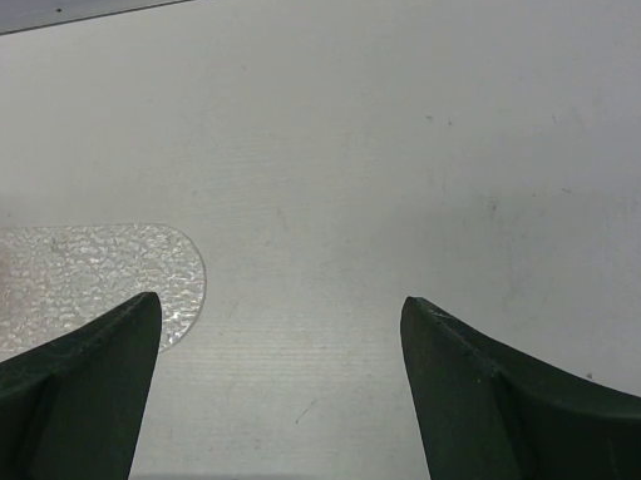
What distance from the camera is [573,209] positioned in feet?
1.246

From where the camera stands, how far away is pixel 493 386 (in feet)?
0.278

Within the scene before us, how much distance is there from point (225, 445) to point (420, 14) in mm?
404

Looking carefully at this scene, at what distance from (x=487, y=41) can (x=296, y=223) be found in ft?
0.743

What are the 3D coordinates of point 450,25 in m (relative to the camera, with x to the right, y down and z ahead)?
(0.114, -0.189, 0.443)

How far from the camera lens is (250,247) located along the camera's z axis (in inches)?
16.30

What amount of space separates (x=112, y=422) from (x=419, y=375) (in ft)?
0.248

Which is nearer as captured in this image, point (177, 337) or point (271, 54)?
point (177, 337)

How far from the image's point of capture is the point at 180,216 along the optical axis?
43.3 centimetres

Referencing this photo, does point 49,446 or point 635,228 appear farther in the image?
point 635,228

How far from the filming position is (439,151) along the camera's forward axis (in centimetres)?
41.1

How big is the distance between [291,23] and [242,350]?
309mm

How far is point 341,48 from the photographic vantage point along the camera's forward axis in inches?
17.92

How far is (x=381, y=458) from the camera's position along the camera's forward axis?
35.1 centimetres

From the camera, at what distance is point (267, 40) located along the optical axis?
0.472m

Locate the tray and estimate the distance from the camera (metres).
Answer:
(78, 278), 0.432 metres

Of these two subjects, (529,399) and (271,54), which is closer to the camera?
(529,399)

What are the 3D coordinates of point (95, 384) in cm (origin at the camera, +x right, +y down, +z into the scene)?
(-4.5, 2.9, 9.6)
